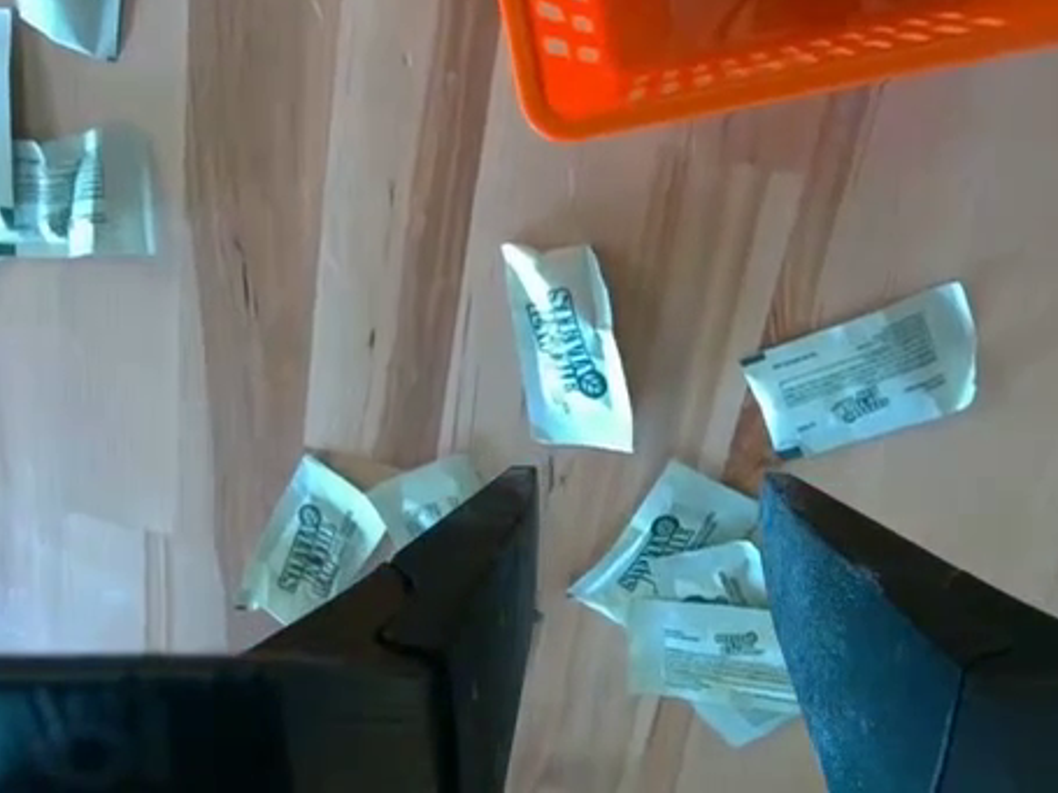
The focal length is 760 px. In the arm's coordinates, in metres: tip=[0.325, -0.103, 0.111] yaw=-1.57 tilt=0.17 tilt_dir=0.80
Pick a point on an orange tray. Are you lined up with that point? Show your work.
Orange tray: pixel (640, 52)
Where the gripper would land: (675, 358)
Error right in the picture ≈ -0.009 m
Error up in the picture ≈ 0.081 m
Picture right, in the arm's axes = (cos(yaw), sin(yaw)) = (cos(-1.57), sin(-1.57)) = (0.001, -1.000)
Picture up, in the arm's axes = (-sin(yaw), cos(yaw)) = (1.000, 0.001)
Move = error right × picture right + error up × picture up = -0.009 × (0.001, -1.000) + 0.081 × (1.000, 0.001) = (0.081, 0.009) m
New position = tip + move = (0.325, -0.103) + (0.081, 0.009) = (0.406, -0.094) m
Distance to move = √(0.081² + 0.009²) = 0.081 m
Lined up (within 0.02 m)? 0.081 ≥ 0.02, so no
